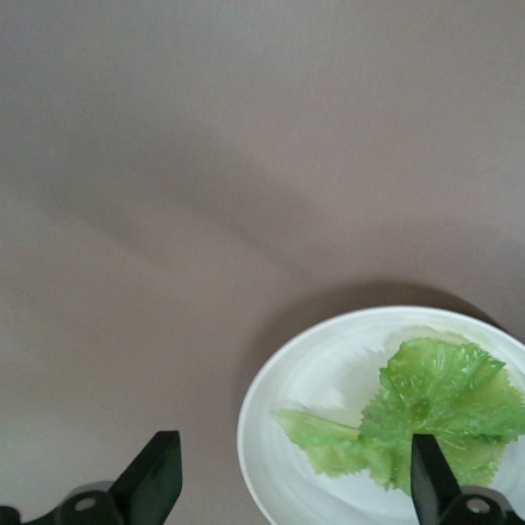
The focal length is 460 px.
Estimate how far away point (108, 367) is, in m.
0.352
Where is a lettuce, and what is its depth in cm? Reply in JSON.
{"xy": [439, 399], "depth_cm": 29.2}
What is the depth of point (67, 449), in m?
0.385
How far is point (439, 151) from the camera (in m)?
0.268
